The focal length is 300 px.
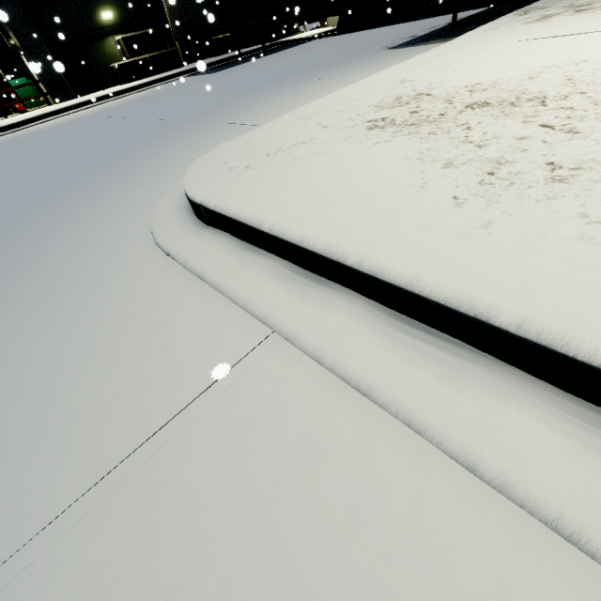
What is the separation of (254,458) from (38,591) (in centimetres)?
76

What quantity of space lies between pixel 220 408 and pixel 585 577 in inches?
47.4

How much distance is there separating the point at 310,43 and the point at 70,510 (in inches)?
805

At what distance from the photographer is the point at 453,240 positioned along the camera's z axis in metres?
1.33

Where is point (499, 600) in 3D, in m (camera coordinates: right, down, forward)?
(0.50, 0.75, 0.75)

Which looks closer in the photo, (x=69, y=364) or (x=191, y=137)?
(x=69, y=364)

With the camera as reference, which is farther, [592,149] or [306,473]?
[592,149]

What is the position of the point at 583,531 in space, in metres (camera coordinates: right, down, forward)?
(0.71, 0.58, 0.76)

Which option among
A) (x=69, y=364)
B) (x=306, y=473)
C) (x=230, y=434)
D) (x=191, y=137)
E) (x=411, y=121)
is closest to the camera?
(x=306, y=473)

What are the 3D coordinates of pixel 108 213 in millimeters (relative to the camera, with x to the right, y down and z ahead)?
(-2094, -947, 3277)

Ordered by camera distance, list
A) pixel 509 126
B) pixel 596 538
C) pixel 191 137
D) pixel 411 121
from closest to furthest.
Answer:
pixel 596 538 < pixel 509 126 < pixel 411 121 < pixel 191 137

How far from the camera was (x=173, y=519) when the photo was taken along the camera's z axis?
1017mm

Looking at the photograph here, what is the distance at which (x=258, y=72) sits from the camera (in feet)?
34.6

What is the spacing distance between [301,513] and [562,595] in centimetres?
68

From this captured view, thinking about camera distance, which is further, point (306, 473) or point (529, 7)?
point (529, 7)

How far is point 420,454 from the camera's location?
101 centimetres

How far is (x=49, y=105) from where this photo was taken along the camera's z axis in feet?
52.9

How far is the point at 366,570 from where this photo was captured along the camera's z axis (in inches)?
32.8

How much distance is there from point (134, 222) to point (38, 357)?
1636 millimetres

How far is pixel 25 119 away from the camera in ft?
41.5

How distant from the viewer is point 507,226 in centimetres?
138

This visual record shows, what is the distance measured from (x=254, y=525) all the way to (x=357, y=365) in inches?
25.3

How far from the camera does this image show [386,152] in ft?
7.47
